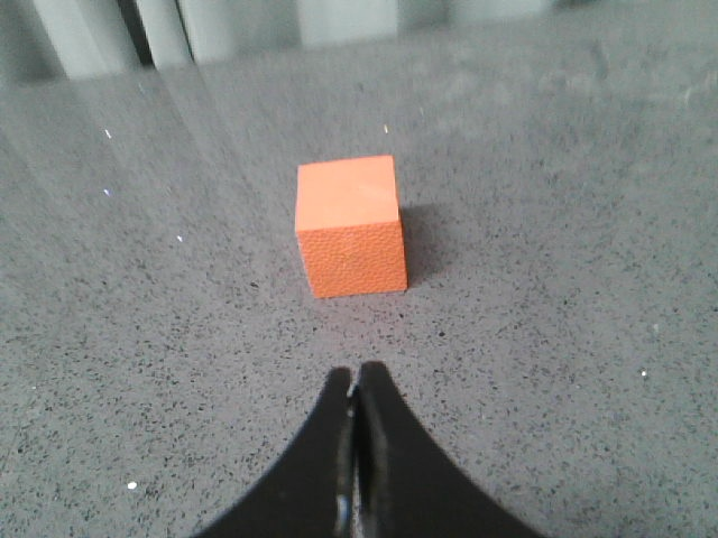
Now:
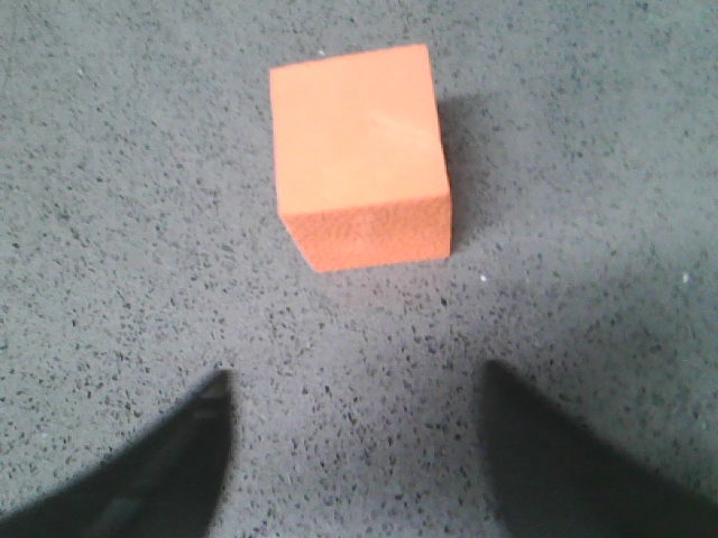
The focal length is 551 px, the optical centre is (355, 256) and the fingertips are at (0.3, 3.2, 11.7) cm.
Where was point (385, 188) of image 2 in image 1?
[361, 218]
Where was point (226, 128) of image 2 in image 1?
[263, 219]
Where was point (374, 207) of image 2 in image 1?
[353, 228]
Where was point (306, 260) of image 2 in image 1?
[308, 284]
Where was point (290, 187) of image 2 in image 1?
[303, 217]
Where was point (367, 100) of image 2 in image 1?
[355, 178]
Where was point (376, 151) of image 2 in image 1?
[357, 201]
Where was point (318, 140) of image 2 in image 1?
[323, 196]
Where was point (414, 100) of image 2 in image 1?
[382, 178]
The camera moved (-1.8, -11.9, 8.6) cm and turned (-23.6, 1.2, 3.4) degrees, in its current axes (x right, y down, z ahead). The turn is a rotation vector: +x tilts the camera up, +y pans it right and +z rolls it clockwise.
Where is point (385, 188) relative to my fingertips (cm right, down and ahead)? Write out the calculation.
In image 1: (361, 218)
Lens distortion: small
Corrected for the turn = (361, 218) rotated by (23.6, -1.2, -3.4) degrees = (339, -31)
Disparity in y = -31 − 188 = -219 px
Pixels from centre = -31 − 256 = -287 px
Depth = (focal length × move down − pixels from centre × move ahead) ÷ disparity = (551 × (-11.9) − (-287) × 8.6) ÷ (-219) = (-6556.9 − (-2468.2)) ÷ (-219) = -4088.7 ÷ (-219) = 18.7 cm
Right of the camera = (x − centre x) × depth ÷ focal length = (385 − 355) × 18.7 ÷ 551 = 1.0 cm
Down from the camera = (y − centre y) × depth ÷ focal length = (188 − 256) × 18.7 ÷ 551 = -2.3 cm
From the fingertips = (right, down, depth) − fingertips = (1.0, -2.3, 18.7) − (0.3, 3.2, 11.7) = (0.7, -5.5, 7.0) cm
Between the fingers? no
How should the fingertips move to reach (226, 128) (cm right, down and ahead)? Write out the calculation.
In image 1: (263, 219)
Lens distortion: small
Corrected for the turn = (263, 219) rotated by (23.6, -1.2, -3.4) degrees = (229, -24)
Disparity in y = -24 − 128 = -152 px
Pixels from centre = -24 − 256 = -280 px
Depth = (focal length × move down − pixels from centre × move ahead) ÷ disparity = (551 × (-11.9) − (-280) × 8.6) ÷ (-152) = (-6556.9 − (-2408)) ÷ (-152) = -4148.9 ÷ (-152) = 27.3 cm
Right of the camera = (x − centre x) × depth ÷ focal length = (226 − 355) × 27.3 ÷ 551 = -6.4 cm
Down from the camera = (y − centre y) × depth ÷ focal length = (128 − 256) × 27.3 ÷ 551 = -6.3 cm
From the fingertips = (right, down, depth) − fingertips = (-6.4, -6.3, 27.3) − (0.3, 3.2, 11.7) = (-6.7, -9.5, 15.6) cm
Between the fingers? no
